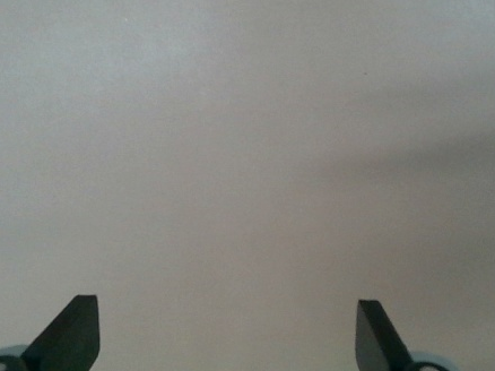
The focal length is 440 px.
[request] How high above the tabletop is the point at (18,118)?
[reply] It's 0.0 centimeters up.
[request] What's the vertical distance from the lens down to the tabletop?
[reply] It's 58.9 centimeters up.
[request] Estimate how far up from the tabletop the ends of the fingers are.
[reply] The drop is 44.2 centimeters.
